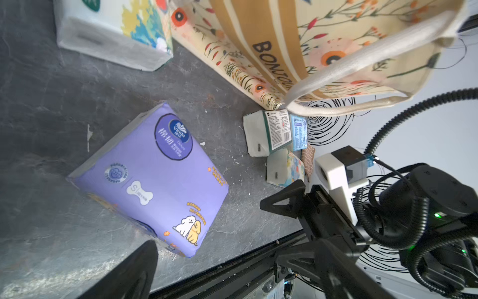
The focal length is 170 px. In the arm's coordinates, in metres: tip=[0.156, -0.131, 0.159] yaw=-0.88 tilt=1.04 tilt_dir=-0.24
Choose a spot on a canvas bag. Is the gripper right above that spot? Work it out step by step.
Canvas bag: pixel (310, 46)
Going straight down, the gripper lands at: (153, 215)
Error right in the picture ≈ 0.131 m
Error up in the picture ≈ 0.179 m
Picture right, in the arm's axes = (cos(yaw), sin(yaw)) = (cos(-0.88), sin(-0.88)) = (0.637, -0.771)
Picture up, in the arm's axes = (-sin(yaw), cos(yaw)) = (0.771, 0.637)
Move = error right × picture right + error up × picture up = 0.131 × (0.637, -0.771) + 0.179 × (0.771, 0.637) = (0.221, 0.013) m
New position = tip + move = (0.156, -0.131) + (0.221, 0.013) = (0.377, -0.118) m
Length of the move = √(0.221² + 0.013²) = 0.221 m
Lined up (within 0.02 m)? 0.221 ≥ 0.02, so no
